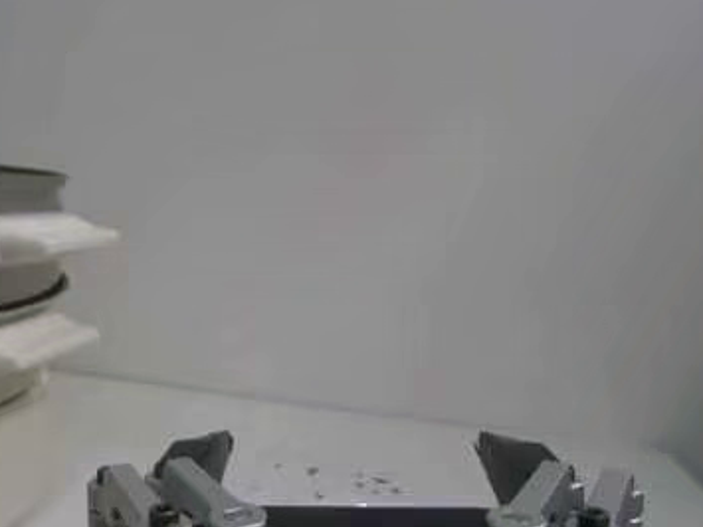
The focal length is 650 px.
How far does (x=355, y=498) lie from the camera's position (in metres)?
0.488

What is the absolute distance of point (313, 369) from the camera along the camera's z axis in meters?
0.674

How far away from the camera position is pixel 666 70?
2.019 feet

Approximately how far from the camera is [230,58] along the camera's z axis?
0.646 meters

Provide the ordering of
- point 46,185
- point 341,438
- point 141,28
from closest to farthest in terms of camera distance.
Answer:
point 46,185, point 341,438, point 141,28

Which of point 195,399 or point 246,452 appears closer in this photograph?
point 246,452

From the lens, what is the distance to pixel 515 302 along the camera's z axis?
65.1 cm

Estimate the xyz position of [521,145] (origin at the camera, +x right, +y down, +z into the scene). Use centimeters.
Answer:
(16.2, -11.2, 63.3)

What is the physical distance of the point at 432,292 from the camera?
2.152 ft

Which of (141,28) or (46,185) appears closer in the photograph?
(46,185)

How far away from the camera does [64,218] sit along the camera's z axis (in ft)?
1.218

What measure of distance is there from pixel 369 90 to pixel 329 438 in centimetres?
33.5

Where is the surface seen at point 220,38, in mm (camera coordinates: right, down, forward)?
(-130, -222, 645)

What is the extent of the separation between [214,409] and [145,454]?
0.403 ft

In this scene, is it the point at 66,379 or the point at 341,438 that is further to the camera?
the point at 66,379

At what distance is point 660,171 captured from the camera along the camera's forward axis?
62.6cm

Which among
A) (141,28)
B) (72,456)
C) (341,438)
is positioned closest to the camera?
(72,456)

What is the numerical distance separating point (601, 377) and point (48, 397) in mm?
509

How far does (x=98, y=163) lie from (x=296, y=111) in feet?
0.705

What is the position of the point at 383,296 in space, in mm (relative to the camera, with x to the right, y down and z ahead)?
(31, 34, 660)

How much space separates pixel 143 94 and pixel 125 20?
2.91 inches

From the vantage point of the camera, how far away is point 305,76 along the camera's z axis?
641mm

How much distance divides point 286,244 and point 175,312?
0.140 m
